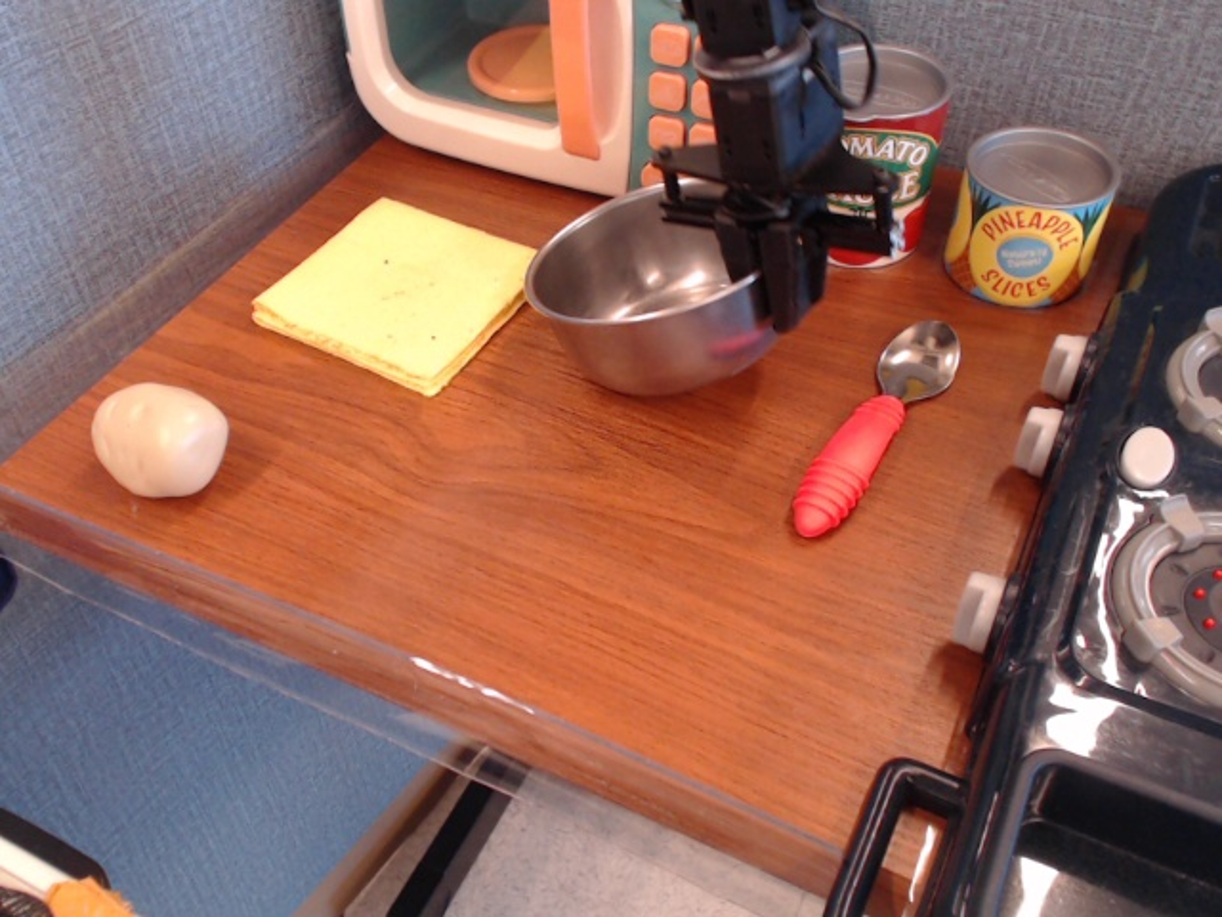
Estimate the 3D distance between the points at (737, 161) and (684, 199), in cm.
4.4
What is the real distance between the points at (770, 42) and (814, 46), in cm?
2.9
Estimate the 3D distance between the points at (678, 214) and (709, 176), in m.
0.03
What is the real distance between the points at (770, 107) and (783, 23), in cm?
2.8
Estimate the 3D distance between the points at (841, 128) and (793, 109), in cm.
4.0
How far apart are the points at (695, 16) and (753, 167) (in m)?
0.06
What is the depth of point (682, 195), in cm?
46.7
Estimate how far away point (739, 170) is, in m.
0.43
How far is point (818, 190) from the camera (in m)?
0.41
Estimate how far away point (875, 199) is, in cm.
40.9
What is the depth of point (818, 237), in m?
0.43
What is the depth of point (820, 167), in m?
0.42
